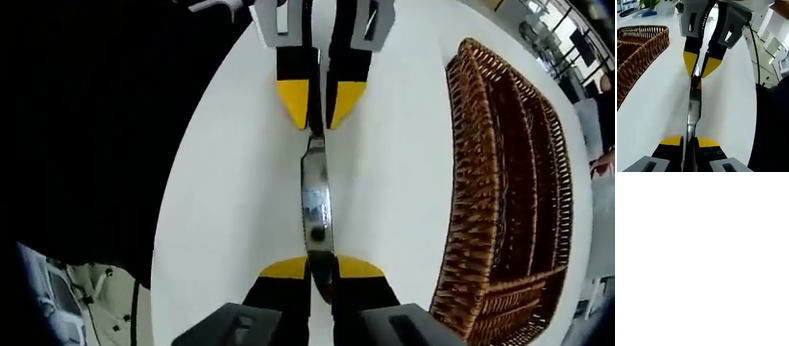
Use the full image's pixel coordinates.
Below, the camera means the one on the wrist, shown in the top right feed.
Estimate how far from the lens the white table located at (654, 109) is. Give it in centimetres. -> 12.6 cm.
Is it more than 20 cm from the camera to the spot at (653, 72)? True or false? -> False.
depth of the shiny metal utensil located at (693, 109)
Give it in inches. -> 5.2 in.
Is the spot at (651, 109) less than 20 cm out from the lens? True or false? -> True.
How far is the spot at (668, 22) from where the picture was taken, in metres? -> 0.339 m.
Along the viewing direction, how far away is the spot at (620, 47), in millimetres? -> 130 mm.
